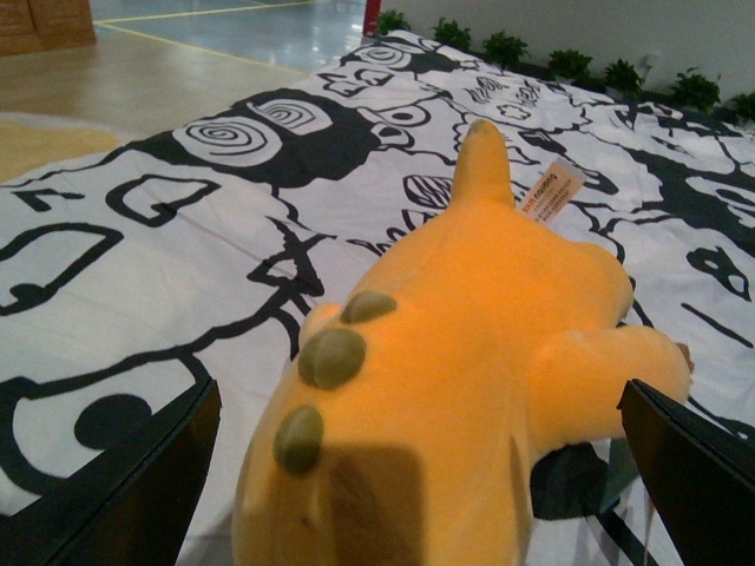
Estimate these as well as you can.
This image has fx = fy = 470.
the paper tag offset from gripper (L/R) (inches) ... right: 3.5
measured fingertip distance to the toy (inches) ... 2.7
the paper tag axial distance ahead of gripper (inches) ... 7.0
